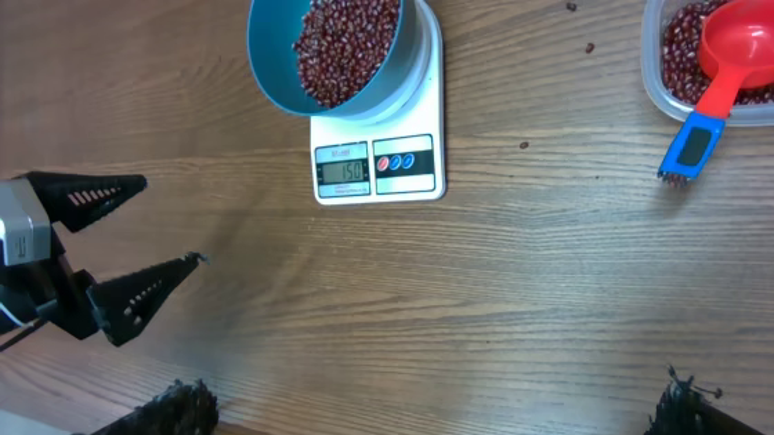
**The blue bowl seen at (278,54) — how much sideways and how much up or down to line up? No need to be exact.**
left by 16 centimeters, up by 6 centimeters

**Euclidean distance, fingertips → the white scale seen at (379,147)? No need to be exact.**
around 39 centimeters

**How far does the arm still need to advance before the fingertips are even with the blue bowl? No need to be exact.**
around 40 centimeters

